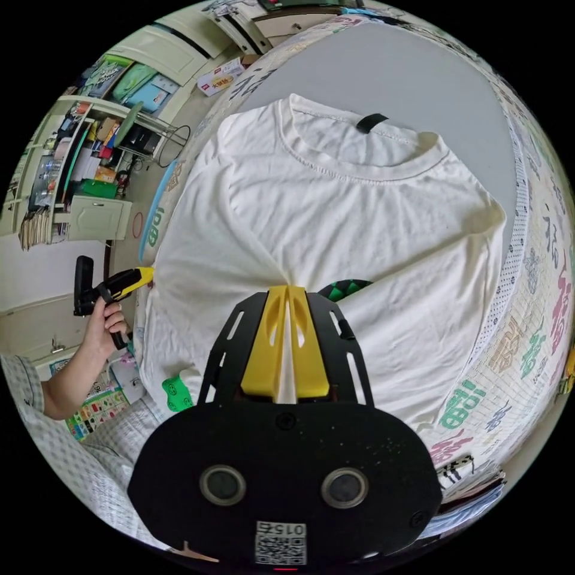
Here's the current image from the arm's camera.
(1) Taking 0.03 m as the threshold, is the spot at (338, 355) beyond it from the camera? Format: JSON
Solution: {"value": true}
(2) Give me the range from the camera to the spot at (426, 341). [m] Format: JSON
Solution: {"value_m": 0.151}
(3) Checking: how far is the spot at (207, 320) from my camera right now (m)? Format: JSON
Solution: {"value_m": 0.240}
